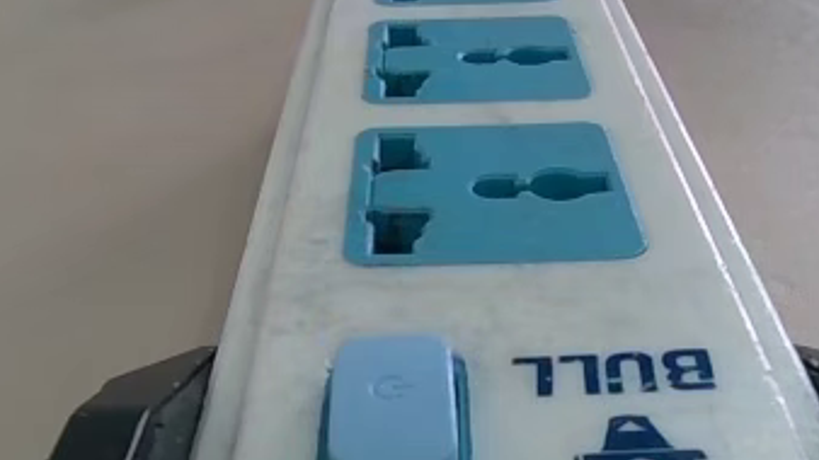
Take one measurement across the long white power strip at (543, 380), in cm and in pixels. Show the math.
True span ≈ 5.5 cm
Edges: (195, 458), (782, 328)
Span in pixels = √((782 - 195)² + (458 - 328)²) = 601 px
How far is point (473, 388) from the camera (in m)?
0.086
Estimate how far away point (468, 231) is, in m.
0.107
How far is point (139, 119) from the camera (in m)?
0.219
